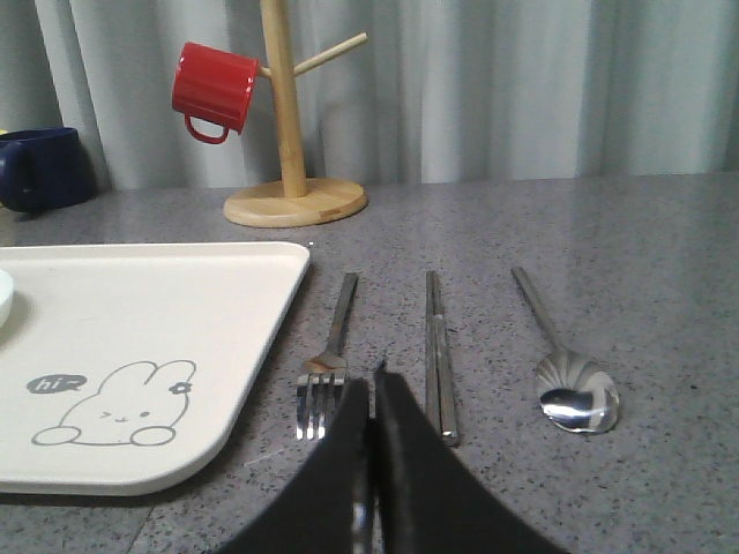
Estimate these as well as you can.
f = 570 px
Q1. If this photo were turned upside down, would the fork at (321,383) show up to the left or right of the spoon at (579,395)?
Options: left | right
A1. right

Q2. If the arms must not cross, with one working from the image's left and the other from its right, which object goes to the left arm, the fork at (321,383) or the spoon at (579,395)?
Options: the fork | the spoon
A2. the fork

